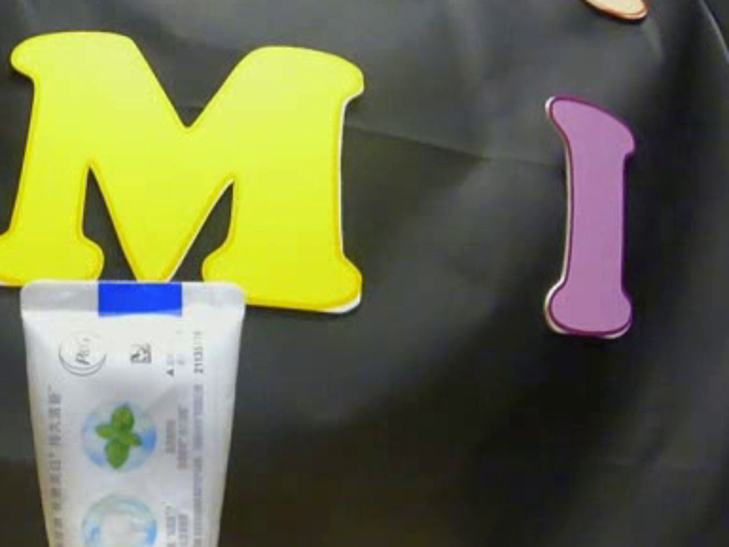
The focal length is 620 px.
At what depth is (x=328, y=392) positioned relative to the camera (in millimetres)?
511

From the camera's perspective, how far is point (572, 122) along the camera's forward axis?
0.68 meters

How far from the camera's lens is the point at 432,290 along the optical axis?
572 mm

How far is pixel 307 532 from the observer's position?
492mm

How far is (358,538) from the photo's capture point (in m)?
0.51

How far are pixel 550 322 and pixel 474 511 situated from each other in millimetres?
229

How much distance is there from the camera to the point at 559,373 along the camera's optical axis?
62.3 cm

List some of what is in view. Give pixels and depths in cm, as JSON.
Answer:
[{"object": "toothpaste", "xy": [131, 538], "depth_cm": 8.8}]

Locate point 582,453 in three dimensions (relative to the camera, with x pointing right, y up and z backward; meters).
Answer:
(0.260, -0.207, -0.632)

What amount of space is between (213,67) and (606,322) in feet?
1.64

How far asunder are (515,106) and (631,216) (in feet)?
0.64

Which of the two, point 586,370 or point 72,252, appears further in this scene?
point 586,370

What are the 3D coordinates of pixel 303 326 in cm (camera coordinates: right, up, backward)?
(-5.2, -5.1, -51.5)

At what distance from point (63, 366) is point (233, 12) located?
583mm

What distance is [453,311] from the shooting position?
0.58m

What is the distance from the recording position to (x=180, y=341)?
0.09m
